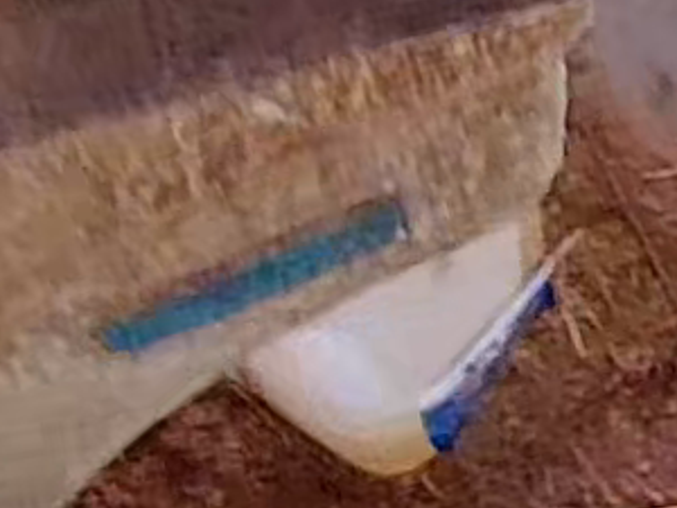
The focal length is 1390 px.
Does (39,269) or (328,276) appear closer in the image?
(39,269)

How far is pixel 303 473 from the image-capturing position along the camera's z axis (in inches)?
44.82

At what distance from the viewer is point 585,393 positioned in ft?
3.711

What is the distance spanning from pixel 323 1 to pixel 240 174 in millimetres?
110

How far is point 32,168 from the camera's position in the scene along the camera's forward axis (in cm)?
49.9

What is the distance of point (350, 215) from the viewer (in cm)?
64.8

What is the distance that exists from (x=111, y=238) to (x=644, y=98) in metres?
0.763

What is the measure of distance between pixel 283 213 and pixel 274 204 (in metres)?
0.012

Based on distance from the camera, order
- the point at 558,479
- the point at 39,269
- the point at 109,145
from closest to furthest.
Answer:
the point at 109,145, the point at 39,269, the point at 558,479

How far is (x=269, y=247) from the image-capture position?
0.635 meters

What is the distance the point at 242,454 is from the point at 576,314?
302 mm

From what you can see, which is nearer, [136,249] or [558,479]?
[136,249]

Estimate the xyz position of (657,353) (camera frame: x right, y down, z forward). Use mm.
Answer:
(265, 82, 1136)

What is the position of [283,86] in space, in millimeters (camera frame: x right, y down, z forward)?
(-20, -61, 517)

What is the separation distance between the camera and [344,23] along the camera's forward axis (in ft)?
1.625

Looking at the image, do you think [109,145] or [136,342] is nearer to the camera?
[109,145]

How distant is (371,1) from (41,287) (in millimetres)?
194

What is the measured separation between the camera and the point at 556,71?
59.7cm

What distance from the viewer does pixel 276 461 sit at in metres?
1.147

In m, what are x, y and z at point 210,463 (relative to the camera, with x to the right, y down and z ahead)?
(-0.105, 0.173, 1.149)

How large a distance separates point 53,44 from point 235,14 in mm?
61

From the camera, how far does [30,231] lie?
1.766ft

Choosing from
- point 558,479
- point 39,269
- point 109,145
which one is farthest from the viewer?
point 558,479
